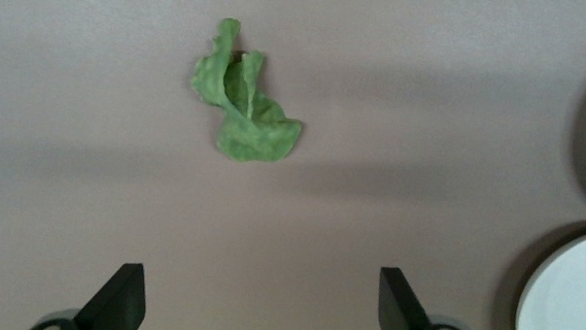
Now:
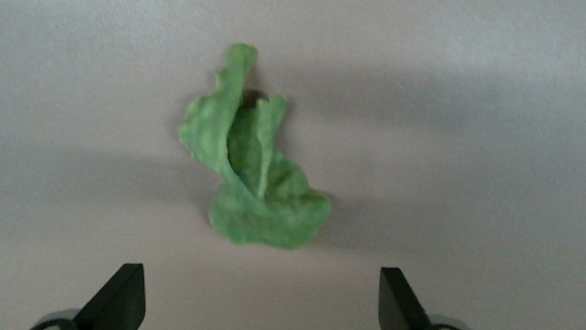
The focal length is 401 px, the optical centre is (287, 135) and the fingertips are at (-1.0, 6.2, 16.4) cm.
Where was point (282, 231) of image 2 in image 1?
[267, 143]
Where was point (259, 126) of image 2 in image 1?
[244, 71]
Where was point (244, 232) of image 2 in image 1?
[242, 149]
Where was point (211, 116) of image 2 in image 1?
[212, 67]
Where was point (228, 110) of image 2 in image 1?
[222, 62]
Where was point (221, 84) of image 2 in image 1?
[217, 46]
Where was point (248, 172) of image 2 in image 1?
[240, 103]
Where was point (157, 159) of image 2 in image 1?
[177, 105]
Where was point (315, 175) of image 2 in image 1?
[289, 108]
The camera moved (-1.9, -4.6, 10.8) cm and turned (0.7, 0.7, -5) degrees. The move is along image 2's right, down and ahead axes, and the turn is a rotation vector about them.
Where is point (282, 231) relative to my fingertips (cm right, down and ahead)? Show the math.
Match in image 1: (267, 143)
Lens distortion: small
Without the rotation = (267, 143) rotated by (-0.7, -0.7, 5) degrees = (261, 146)
Disparity in y = 146 − 231 = -85 px
Pixels from centre = 146 − 135 = 11 px
Depth = (focal length × move down − pixels from centre × move ahead) / disparity = (401 × (-4.6) − 11 × 10.8) / (-85) = (-1844.6 − 118.8) / (-85) = -1963.4 / (-85) = 23.1 cm
Right of the camera = (x − centre x) × depth / focal length = (282 − 287) × 23.1 / 401 = -0.3 cm
Down from the camera = (y − centre y) × depth / focal length = (231 − 135) × 23.1 / 401 = 5.5 cm
Offset = (right, down, depth) − fingertips = (-0.3, 5.5, 23.1) − (-1.0, 6.2, 16.4) = (0.7, -0.7, 6.7) cm
If I closed now, would that point be between the fingertips? no
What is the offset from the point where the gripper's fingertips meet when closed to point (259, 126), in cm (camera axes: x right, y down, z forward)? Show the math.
Match in image 1: (244, 71)
Lens distortion: small
Without the rotation = (244, 71) rotated by (-0.7, -0.7, 5) degrees = (245, 72)
Disparity in y = 72 − 126 = -54 px
Pixels from centre = 72 − 135 = -63 px
Depth = (focal length × move down − pixels from centre × move ahead) / disparity = (401 × (-4.6) − (-63) × 10.8) / (-54) = (-1844.6 − (-680.4)) / (-54) = -1164.2 / (-54) = 21.6 cm
Right of the camera = (x − centre x) × depth / focal length = (259 − 287) × 21.6 / 401 = -1.5 cm
Down from the camera = (y − centre y) × depth / focal length = (126 − 135) × 21.6 / 401 = -0.5 cm
Offset = (right, down, depth) − fingertips = (-1.5, -0.5, 21.6) − (-1.0, 6.2, 16.4) = (-0.5, -6.7, 5.2) cm
If I closed now, would that point be between the fingertips? no
